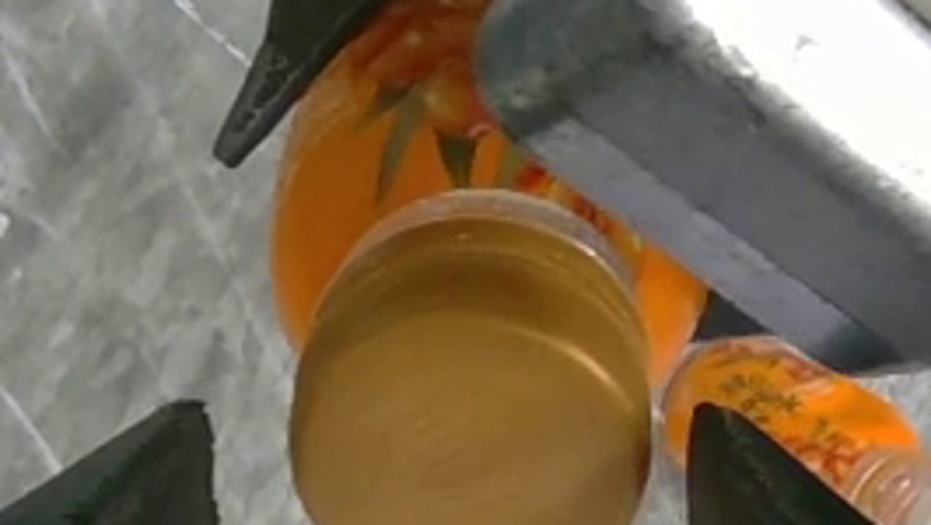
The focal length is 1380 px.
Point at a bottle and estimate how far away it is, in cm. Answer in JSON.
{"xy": [488, 337], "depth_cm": 14.0}
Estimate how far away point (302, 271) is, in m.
0.179
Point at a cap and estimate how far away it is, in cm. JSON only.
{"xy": [474, 418], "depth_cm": 14.4}
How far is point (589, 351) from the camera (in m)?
0.142
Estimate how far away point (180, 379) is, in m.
0.440
